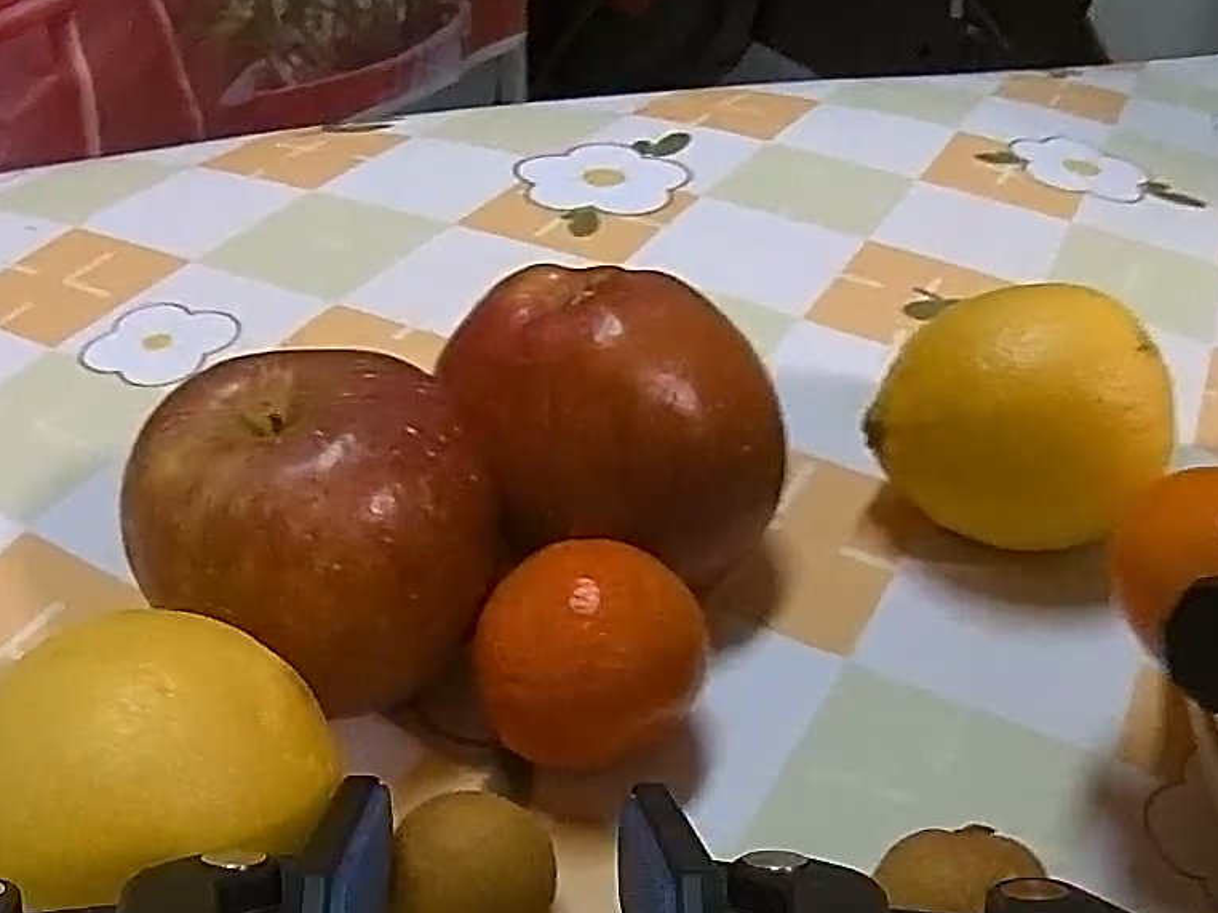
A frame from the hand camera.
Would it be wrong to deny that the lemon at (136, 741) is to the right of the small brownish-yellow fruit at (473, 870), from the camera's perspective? No
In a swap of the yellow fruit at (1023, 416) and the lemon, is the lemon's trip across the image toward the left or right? Right
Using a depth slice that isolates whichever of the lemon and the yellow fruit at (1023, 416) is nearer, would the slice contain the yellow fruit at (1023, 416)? No
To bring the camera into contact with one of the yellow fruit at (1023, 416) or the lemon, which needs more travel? The yellow fruit
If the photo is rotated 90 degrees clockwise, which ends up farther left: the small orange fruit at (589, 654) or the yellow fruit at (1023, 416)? The small orange fruit
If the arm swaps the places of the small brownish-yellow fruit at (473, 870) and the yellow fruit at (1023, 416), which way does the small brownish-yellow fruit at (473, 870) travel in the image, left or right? Right
